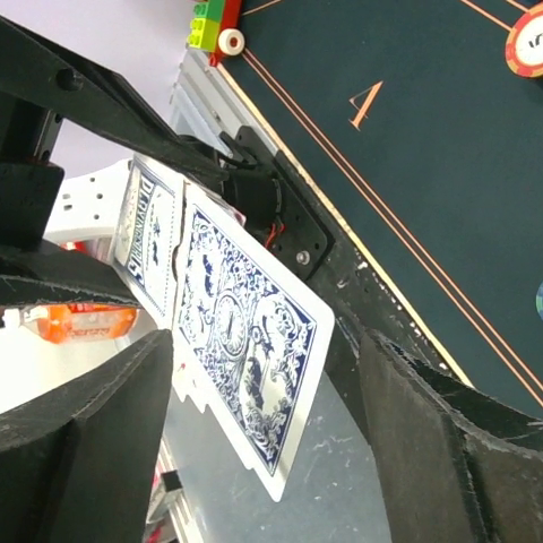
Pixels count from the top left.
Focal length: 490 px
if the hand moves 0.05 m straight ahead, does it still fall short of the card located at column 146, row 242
Yes.
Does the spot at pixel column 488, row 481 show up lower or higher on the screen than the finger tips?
Lower.
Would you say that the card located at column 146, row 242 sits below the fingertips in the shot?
No.
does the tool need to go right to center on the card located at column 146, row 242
No.
